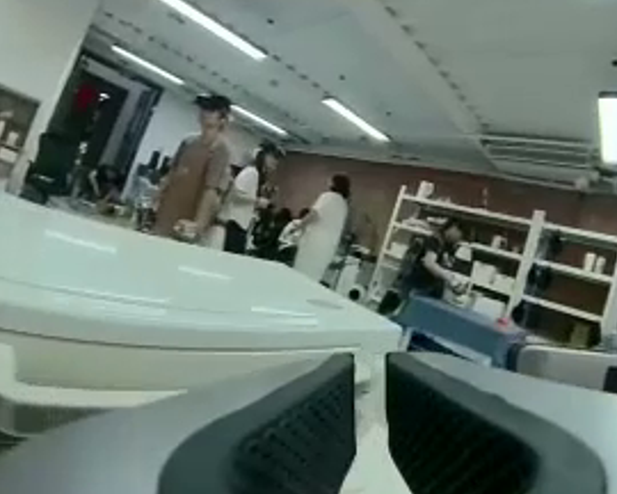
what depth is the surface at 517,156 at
The surface at 517,156 sits about 357.4 cm away.

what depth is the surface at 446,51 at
The surface at 446,51 sits about 254.6 cm away.

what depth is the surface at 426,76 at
The surface at 426,76 sits about 289.6 cm away.

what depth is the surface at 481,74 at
The surface at 481,74 sits about 266.7 cm away.

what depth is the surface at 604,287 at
The surface at 604,287 sits about 281.6 cm away.

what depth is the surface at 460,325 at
The surface at 460,325 sits about 232.8 cm away.

